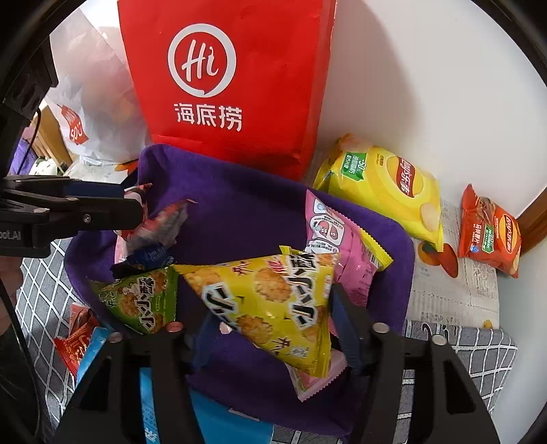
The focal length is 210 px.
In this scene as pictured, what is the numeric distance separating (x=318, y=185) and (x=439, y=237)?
0.17 meters

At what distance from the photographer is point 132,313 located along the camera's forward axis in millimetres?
129

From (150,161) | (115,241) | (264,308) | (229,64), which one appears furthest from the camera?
(150,161)

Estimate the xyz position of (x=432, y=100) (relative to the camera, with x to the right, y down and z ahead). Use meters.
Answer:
(0.200, -0.171, 0.177)

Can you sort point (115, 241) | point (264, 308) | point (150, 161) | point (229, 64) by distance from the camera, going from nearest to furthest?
point (264, 308)
point (229, 64)
point (115, 241)
point (150, 161)

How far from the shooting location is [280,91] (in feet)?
0.49

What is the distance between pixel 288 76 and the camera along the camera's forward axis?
0.14 meters

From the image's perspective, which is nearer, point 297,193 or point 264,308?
point 264,308

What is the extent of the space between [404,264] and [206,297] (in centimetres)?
18.5

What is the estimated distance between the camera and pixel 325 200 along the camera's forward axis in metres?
0.21

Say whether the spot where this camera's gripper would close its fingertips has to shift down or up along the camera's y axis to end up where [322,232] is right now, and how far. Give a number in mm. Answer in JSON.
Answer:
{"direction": "up", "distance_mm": 36}

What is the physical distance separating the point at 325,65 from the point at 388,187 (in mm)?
156

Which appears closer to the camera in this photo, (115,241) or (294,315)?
(294,315)

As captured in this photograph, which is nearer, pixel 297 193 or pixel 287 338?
pixel 287 338

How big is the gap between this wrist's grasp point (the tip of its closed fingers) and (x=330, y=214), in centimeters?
7.1

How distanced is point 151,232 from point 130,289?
0.05 meters

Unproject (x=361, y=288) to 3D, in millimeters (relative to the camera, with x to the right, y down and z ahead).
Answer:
(61, 41, 142)

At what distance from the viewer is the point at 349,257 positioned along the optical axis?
0.454 feet

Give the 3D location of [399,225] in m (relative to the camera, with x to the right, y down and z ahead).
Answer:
(0.128, -0.008, 0.197)

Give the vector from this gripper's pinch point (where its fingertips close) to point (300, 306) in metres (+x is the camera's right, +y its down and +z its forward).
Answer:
(0.009, -0.001, -0.034)

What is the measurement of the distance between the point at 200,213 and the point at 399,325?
0.23 meters

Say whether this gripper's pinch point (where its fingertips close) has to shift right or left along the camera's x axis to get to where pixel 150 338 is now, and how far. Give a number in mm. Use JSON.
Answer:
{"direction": "left", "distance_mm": 54}

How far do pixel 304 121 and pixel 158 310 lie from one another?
0.682ft

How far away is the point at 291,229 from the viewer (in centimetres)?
22.0

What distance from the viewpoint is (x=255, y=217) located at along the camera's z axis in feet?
0.75

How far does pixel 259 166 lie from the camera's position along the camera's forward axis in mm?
231

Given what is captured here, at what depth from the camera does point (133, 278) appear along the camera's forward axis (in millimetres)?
141
